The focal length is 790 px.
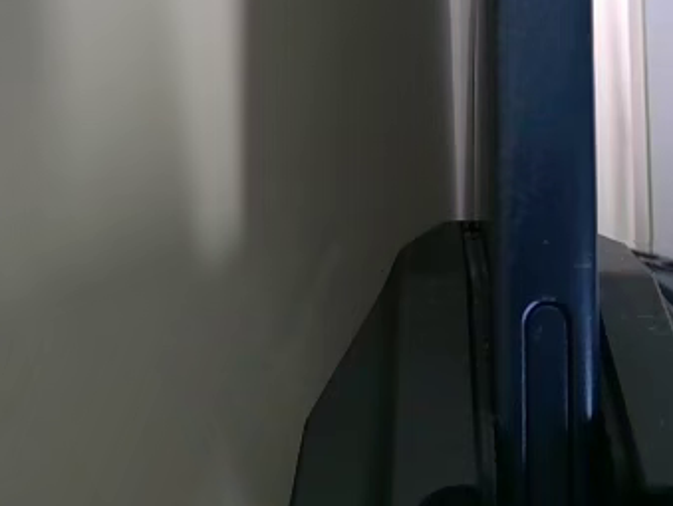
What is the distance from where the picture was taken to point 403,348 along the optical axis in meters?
0.072

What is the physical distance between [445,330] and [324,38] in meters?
0.047

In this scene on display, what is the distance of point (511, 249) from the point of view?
63mm

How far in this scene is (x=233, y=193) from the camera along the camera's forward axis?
0.089 metres

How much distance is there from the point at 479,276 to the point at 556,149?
0.020 meters

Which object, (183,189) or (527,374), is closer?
(527,374)

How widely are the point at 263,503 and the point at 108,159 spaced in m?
0.042

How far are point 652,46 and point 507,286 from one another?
218mm

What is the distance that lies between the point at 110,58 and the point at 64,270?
0.81 inches

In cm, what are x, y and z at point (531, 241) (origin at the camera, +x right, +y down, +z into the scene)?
(1.6, -0.1, 6.2)

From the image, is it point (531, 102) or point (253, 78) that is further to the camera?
point (253, 78)

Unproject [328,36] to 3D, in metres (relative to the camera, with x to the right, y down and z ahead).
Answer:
(-0.001, -0.028, 0.102)

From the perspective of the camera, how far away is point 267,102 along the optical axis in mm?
93

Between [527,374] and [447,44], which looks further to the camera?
[447,44]

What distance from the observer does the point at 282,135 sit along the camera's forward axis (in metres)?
0.095

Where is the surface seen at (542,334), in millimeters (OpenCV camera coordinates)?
(17, 7, 62)

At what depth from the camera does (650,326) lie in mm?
71

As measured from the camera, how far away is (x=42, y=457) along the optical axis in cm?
7.2

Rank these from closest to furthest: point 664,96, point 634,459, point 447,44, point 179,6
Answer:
point 634,459 < point 179,6 < point 447,44 < point 664,96

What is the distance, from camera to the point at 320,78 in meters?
0.101

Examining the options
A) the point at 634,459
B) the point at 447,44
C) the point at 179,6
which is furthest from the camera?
the point at 447,44

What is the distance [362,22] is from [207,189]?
0.038 meters

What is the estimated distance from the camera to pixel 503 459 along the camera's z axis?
0.062 meters
